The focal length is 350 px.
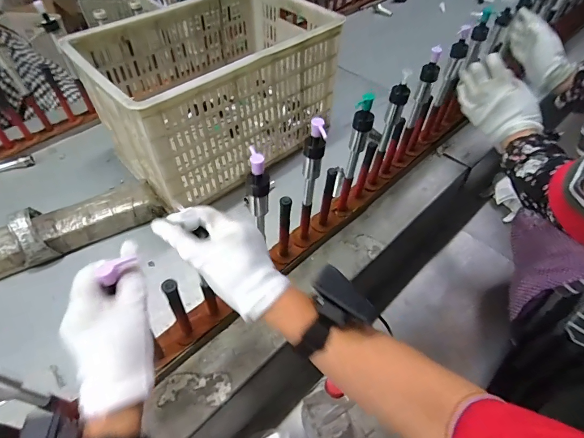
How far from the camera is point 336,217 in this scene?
0.69 m

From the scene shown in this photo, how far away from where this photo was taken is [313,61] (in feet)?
2.35

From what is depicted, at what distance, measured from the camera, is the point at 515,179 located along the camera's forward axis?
55.8cm

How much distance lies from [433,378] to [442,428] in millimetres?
42

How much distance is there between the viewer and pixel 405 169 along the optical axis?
2.610 ft

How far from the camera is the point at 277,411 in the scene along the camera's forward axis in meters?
0.62

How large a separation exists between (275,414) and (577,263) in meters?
0.56

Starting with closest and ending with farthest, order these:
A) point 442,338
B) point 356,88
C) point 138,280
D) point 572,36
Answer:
1. point 138,280
2. point 442,338
3. point 356,88
4. point 572,36

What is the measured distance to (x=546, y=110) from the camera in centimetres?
78.0

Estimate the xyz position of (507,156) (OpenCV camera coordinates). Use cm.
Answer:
(35.9, -10.3, 59.4)

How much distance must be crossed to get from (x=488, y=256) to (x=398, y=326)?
0.32m

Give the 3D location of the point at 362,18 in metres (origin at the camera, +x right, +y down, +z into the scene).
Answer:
(0.277, -0.789, 1.392)

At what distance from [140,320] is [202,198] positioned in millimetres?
406

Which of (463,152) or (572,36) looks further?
(572,36)

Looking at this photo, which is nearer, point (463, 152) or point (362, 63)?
point (463, 152)

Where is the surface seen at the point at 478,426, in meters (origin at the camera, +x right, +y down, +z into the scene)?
(0.143, 0.159, 0.272)

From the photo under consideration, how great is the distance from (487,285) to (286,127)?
616 millimetres

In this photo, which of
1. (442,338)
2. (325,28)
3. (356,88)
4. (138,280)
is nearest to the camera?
(138,280)

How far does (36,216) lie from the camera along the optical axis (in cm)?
64.9

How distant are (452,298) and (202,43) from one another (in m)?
0.98

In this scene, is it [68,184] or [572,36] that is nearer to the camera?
[68,184]

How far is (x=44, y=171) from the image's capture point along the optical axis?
79.7 centimetres

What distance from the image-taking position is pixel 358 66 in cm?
145.2
